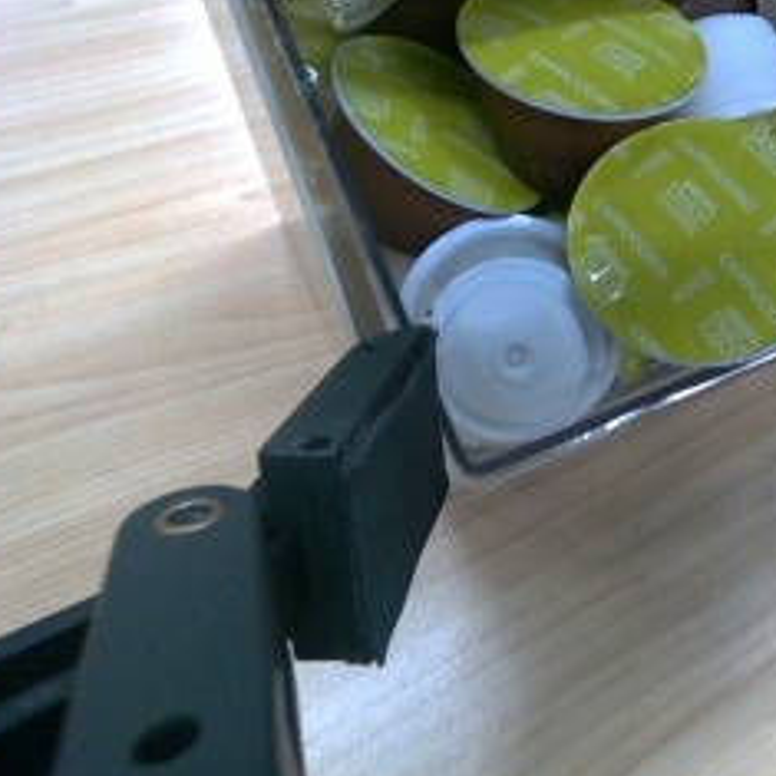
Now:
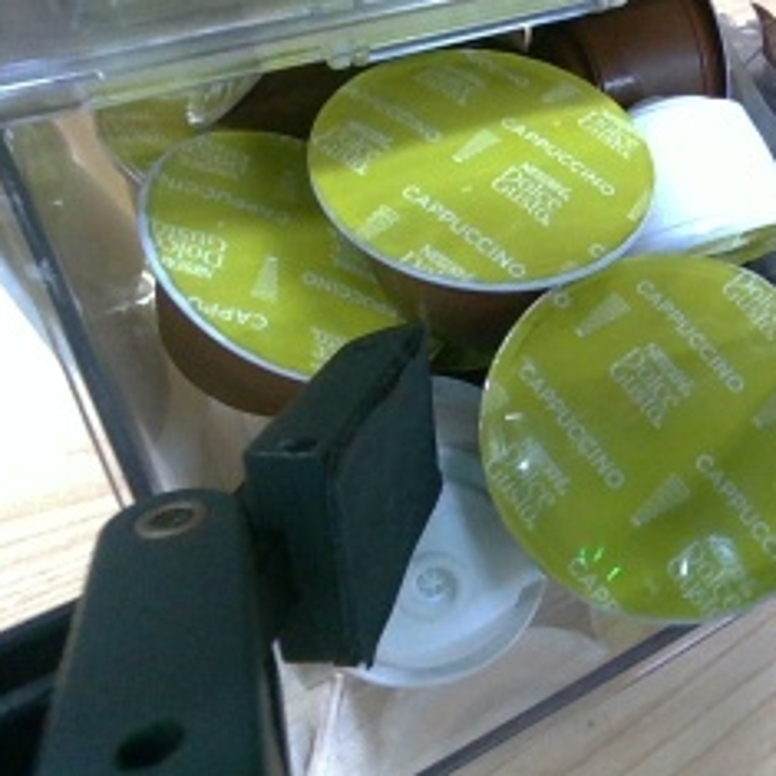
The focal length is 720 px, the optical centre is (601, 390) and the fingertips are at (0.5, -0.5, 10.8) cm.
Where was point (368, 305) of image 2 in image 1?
[486, 160]
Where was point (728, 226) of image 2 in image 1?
[757, 107]
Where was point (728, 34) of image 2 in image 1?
out of view
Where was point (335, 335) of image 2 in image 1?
[464, 174]
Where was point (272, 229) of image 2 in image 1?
[418, 100]
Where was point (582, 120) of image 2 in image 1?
[651, 18]
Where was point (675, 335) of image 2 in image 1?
[705, 173]
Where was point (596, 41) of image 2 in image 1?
out of view
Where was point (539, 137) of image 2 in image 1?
[621, 26]
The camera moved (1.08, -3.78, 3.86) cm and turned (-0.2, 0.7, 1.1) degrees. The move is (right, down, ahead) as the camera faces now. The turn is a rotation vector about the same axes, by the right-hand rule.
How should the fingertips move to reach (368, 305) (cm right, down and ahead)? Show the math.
Same point in image 1: (486, 160)
Lens distortion: small
Corrected for the turn = (486, 160) rotated by (0.2, -0.7, -1.1) degrees = (472, 159)
Shift in y = 159 - 305 = -146 px
Pixels from centre = 159 - 390 = -231 px
Depth = (focal length · move down - pixels from centre · move ahead) / shift = (720 · (-3.78) - (-231) · 3.86) / (-146) = (-2721.6 - (-891.66)) / (-146) = -1829.94 / (-146) = 12.5 cm
Right of the camera = (x - centre x) · depth / focal length = (368 - 601) · 12.5 / 720 = -4.0 cm
Down from the camera = (y - centre y) · depth / focal length = (305 - 390) · 12.5 / 720 = -1.5 cm
Offset = (right, down, depth) - fingertips = (-4.0, -1.5, 12.5) - (0.5, -0.5, 10.8) = (-4.5, -1.0, 1.7) cm
Would closing now pinch that exact spot? no
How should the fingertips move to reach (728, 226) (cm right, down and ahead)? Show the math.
Same point in image 1: (757, 107)
Lens distortion: small
Corrected for the turn = (757, 107) rotated by (0.2, -0.7, -1.1) degrees = (743, 102)
Shift in y = 102 - 226 = -124 px
Pixels from centre = 102 - 390 = -288 px
Depth = (focal length · move down - pixels from centre · move ahead) / shift = (720 · (-3.78) - (-288) · 3.86) / (-124) = (-2721.6 - (-1111.68)) / (-124) = -1609.92 / (-124) = 13.0 cm
Right of the camera = (x - centre x) · depth / focal length = (728 - 601) · 13.0 / 720 = 2.3 cm
Down from the camera = (y - centre y) · depth / focal length = (226 - 390) · 13.0 / 720 = -3.0 cm
Offset = (right, down, depth) - fingertips = (2.3, -3.0, 13.0) - (0.5, -0.5, 10.8) = (1.8, -2.5, 2.2) cm
Would closing now pinch that exact spot? no
